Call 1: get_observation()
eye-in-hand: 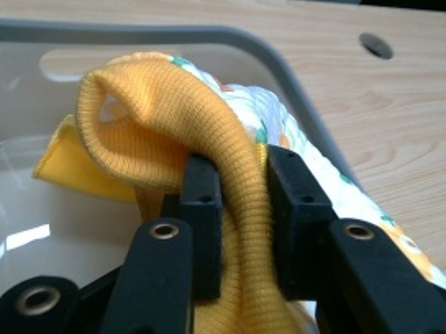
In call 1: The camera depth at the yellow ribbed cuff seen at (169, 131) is 100 mm.
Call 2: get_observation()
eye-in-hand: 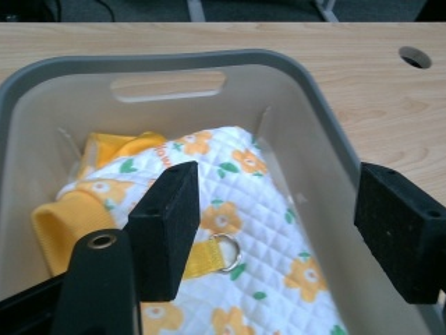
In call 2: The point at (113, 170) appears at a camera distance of 210 mm.
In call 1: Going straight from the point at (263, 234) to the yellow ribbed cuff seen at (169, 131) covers 38 mm.
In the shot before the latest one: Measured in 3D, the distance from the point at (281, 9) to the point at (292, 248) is 414 mm.
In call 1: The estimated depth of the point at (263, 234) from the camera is 88 mm.
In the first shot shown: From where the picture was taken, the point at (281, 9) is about 431 mm away.
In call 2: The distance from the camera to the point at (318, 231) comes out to 222 mm.
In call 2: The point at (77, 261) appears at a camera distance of 63 mm.
